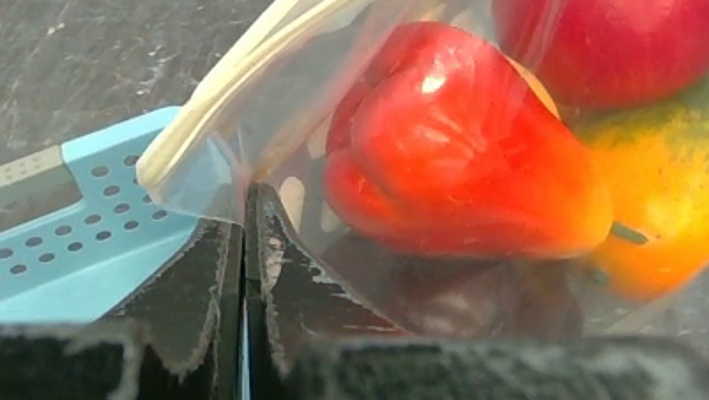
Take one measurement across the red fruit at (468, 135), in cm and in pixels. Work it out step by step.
Physical size ≈ 5.9 cm
Opposite edges: (468, 32), (468, 255)
Size in pixels = 255 - 32 = 223 px
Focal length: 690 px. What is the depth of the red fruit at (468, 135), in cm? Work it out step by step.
Distance from the camera = focal length × physical size / size in pixels = 690 × 5.9 / 223 = 18.3 cm
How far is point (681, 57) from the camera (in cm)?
21.9
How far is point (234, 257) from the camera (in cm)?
10.3
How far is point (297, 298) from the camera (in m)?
0.087
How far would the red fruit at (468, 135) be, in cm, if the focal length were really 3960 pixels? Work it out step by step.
Distance from the camera = focal length × physical size / size in pixels = 3960 × 5.9 / 223 = 104.8 cm
